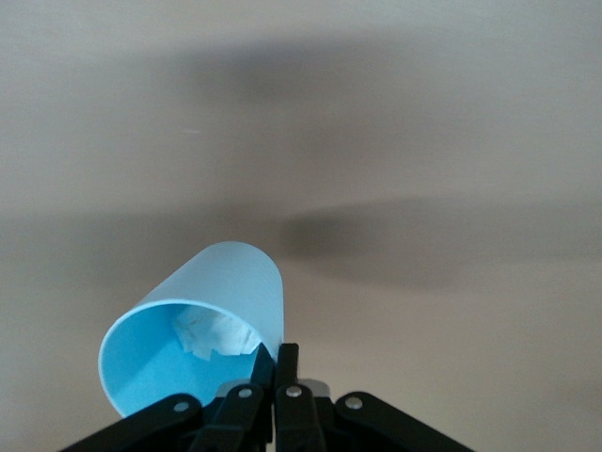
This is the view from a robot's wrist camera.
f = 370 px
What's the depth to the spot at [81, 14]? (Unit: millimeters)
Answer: The distance from the camera to the spot at [81, 14] is 217 millimeters.
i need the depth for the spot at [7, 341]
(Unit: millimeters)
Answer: In this image, the depth of the spot at [7, 341] is roughly 399 millimeters.
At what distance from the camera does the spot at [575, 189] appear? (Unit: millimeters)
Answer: From the viewpoint of this photo, the spot at [575, 189] is 217 millimeters away.
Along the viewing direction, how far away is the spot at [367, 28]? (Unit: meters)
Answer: The z-distance from the camera to the spot at [367, 28] is 0.195 meters.
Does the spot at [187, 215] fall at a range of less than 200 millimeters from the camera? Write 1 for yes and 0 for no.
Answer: 0
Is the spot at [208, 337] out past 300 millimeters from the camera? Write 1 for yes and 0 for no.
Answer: 0
